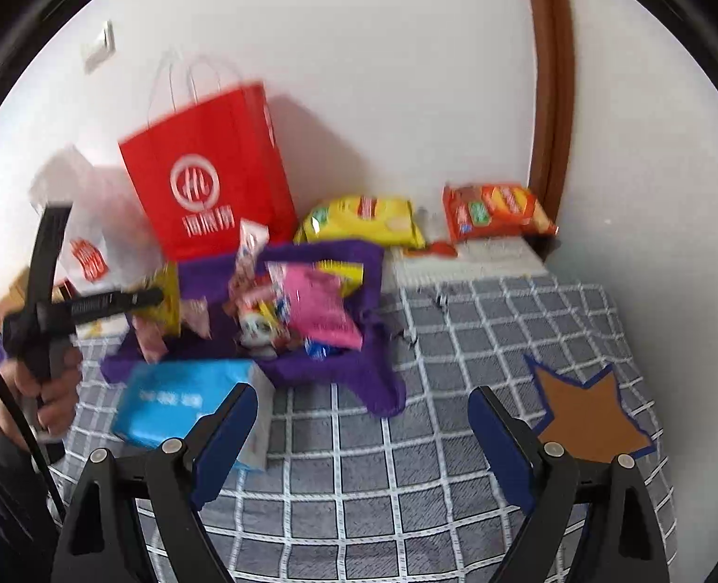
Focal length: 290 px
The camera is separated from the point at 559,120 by 0.344 metres.
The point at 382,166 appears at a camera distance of 0.461 metres.
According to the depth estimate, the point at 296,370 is 0.239 metres from the camera.
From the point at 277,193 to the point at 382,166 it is 0.185 metres.
